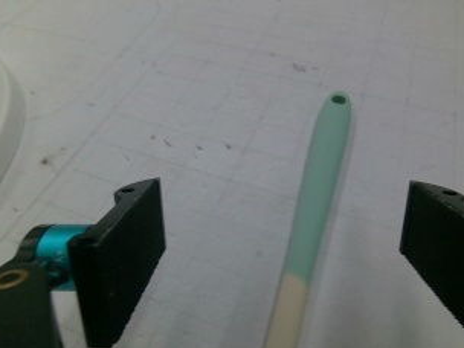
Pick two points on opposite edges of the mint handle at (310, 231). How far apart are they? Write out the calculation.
Physical size ≈ 1.3 cm
Opposite edges: (292, 227), (323, 234)
Size in the image = √((323 - 292)² + (234 - 227)²) = 32 px
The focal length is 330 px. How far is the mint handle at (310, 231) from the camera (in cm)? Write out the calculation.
Depth = focal length × physical size / size in the image = 330 × 1.3 / 32 = 13.4 cm
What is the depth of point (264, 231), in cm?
13.5
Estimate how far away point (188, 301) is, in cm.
11.8
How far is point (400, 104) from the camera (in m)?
0.18
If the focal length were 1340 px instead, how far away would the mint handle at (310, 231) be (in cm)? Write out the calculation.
Depth = focal length × physical size / size in the image = 1340 × 1.3 / 32 = 54.4 cm
